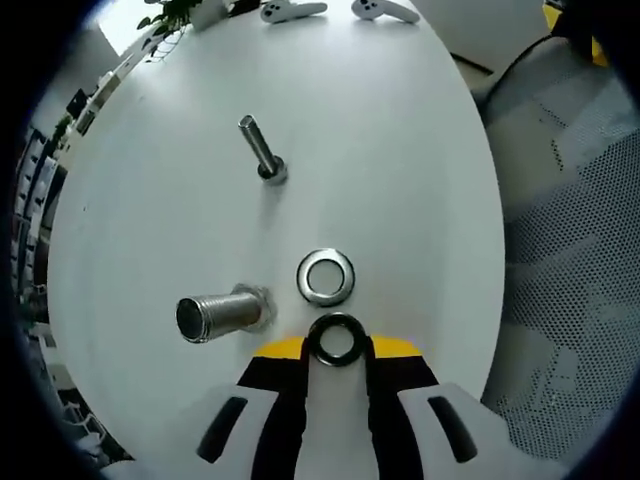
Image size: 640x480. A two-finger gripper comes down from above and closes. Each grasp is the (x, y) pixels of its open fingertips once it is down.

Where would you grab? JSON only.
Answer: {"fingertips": [[246, 161], [281, 147]]}

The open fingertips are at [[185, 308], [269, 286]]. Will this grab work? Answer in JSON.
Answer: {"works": true}

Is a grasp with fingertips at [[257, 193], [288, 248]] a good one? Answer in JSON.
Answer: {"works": false, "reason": "misses"}

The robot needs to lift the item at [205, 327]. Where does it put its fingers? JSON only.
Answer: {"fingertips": [[200, 271], [264, 354]]}

